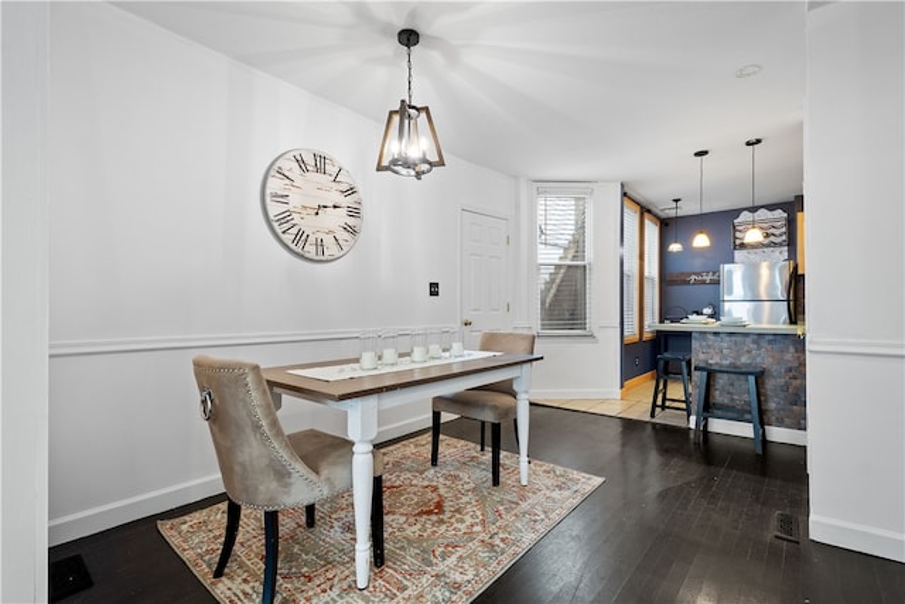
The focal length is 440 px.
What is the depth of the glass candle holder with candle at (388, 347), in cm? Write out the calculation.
Edges: (389, 329), (389, 365)
Physical size ≈ 18.8 cm
Apparent size = 365 − 329 = 36 px
Distance from the camera = focal length × physical size ÷ apparent size = 440 × 18.8 ÷ 36 = 229.8 cm
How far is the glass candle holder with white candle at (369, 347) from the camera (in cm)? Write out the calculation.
Edges: (370, 330), (369, 370)
Physical size ≈ 19.8 cm
Apparent size = √((370 − 369)² + (370 − 330)²) = 40 px
Distance from the camera = focal length × physical size ÷ apparent size = 440 × 19.8 ÷ 40 = 217.8 cm
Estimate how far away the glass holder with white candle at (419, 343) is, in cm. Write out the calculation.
Edges: (419, 328), (418, 362)
Physical size ≈ 19.2 cm
Apparent size = √((419 − 418)² + (362 − 328)²) = 34 px
Distance from the camera = focal length × physical size ÷ apparent size = 440 × 19.2 ÷ 34 = 248.5 cm
